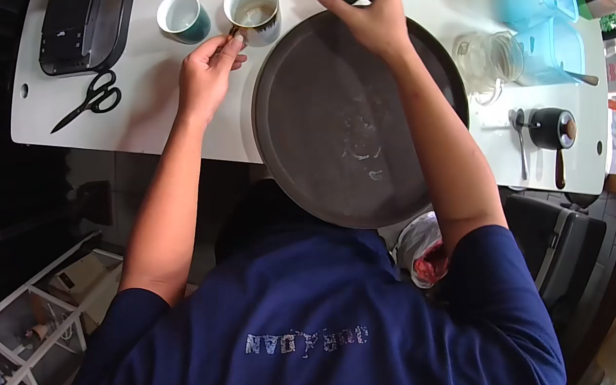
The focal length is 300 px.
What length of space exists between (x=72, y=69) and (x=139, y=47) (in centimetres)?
14.1

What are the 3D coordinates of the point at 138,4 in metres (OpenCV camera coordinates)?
(-0.295, -0.337, 0.393)

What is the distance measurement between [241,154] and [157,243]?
0.197m

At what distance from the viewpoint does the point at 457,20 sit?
419 millimetres

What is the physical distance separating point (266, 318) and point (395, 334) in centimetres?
10.4

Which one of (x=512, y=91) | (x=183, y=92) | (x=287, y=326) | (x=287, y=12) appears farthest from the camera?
(x=512, y=91)

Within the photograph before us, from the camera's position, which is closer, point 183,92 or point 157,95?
point 183,92

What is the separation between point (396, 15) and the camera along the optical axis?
0.992 ft

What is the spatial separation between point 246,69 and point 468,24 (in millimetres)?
409

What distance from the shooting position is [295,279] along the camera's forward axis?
0.932 ft

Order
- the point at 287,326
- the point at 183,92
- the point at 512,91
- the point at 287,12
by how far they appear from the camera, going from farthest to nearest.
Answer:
1. the point at 512,91
2. the point at 287,12
3. the point at 183,92
4. the point at 287,326

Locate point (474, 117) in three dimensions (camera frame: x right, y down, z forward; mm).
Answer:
(307, -128, 473)

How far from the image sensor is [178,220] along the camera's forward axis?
345 mm

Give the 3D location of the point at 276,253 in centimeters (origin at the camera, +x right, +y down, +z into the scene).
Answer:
(-3.5, 6.9, 33.2)

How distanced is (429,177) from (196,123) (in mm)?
299

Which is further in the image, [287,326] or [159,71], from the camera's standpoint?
[159,71]

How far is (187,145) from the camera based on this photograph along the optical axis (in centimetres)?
33.9

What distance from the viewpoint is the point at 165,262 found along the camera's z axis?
32.5cm

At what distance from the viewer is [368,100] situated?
0.439 metres

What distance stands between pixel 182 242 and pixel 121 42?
36.2cm

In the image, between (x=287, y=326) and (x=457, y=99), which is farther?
(x=457, y=99)

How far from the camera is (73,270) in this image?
1058mm

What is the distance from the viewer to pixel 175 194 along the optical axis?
0.337m
